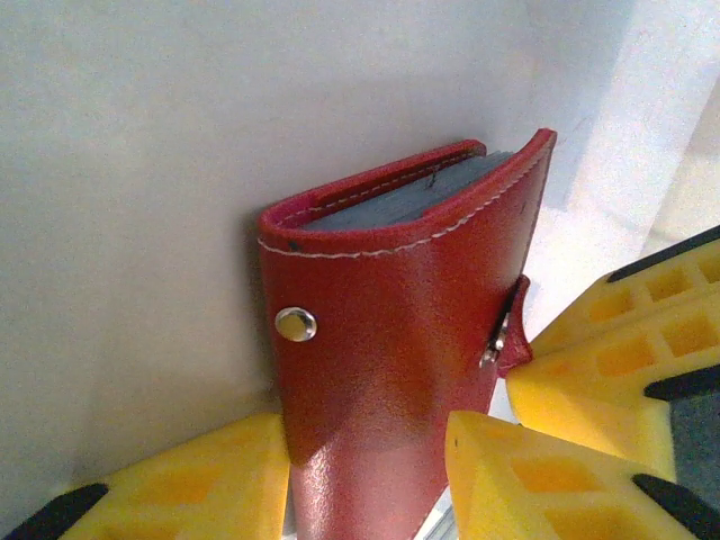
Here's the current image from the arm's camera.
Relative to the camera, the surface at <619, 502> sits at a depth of 0.058 metres.
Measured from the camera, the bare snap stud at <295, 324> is 0.068 metres away.
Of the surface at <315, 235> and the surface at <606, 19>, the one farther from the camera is the surface at <606, 19>.
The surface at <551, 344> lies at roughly 0.121 metres from the camera.
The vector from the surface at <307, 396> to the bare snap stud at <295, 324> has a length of 0.015 metres.
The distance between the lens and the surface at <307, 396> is 0.075 metres.
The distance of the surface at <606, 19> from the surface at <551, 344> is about 0.115 metres.
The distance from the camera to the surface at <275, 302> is 0.068 metres.
